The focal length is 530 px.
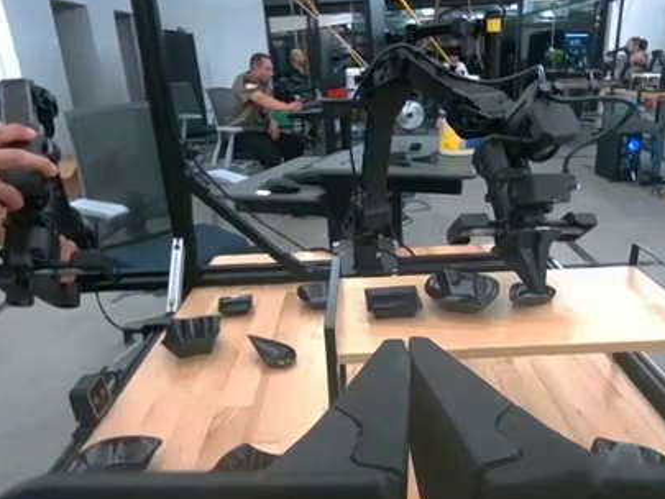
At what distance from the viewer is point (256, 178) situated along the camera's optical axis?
1715 mm

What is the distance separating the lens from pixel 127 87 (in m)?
5.856

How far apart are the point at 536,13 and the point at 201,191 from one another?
489.4 centimetres

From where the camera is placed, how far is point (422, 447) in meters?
0.085

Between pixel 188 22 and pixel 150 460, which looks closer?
pixel 150 460

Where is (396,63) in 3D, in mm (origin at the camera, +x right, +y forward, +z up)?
(99, 826, 285)

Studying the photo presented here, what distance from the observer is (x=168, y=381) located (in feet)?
2.524

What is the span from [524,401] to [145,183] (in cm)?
188.6

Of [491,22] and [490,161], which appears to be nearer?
[490,161]

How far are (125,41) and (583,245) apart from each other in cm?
495.7

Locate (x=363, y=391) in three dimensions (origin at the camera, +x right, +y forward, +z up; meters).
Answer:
(0.005, 0.078, -0.021)

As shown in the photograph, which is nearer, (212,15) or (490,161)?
(490,161)

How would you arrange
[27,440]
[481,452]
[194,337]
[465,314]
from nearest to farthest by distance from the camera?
1. [481,452]
2. [465,314]
3. [194,337]
4. [27,440]

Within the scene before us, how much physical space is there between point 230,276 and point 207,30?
4896 millimetres

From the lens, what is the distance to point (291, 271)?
1078 mm

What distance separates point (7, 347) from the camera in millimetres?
2626

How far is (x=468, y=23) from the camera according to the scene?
5.005ft

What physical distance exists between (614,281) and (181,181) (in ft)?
2.471

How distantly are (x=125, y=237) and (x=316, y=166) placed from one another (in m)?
0.966

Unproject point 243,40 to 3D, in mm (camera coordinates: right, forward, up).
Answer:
(-861, 5374, 2052)

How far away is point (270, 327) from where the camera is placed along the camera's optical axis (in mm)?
904

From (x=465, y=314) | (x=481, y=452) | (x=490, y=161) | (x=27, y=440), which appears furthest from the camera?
(x=27, y=440)

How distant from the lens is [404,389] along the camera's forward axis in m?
0.079
